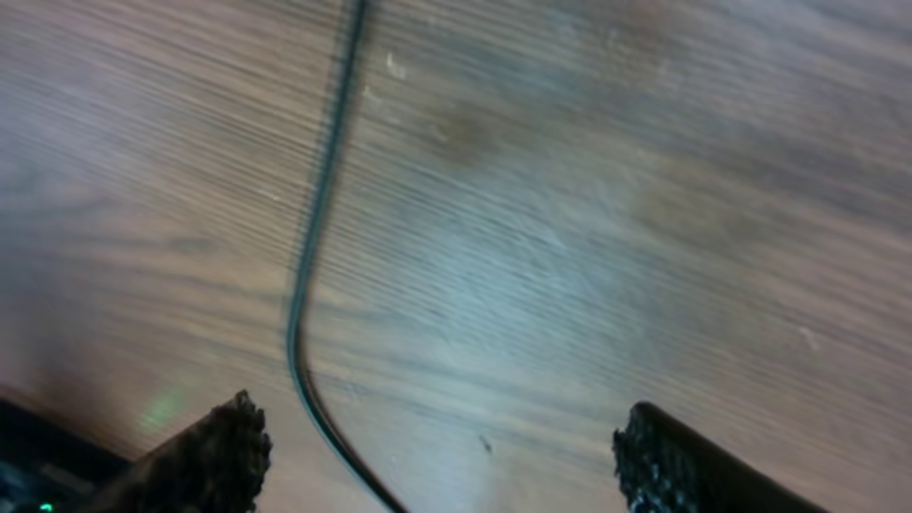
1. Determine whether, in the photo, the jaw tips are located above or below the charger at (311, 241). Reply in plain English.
In the photo, the jaw tips are below the charger at (311, 241).
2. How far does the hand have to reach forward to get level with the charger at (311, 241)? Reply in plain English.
To be level with the charger at (311, 241), the gripper must still advance 2.8 in.
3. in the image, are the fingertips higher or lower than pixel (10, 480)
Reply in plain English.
In the image, the fingertips appear higher than pixel (10, 480).
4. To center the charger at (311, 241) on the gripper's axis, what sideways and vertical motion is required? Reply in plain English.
Aligning the claw with the charger at (311, 241) in the gripper's own frame takes 1.9 in to the left and 0.4 in up.
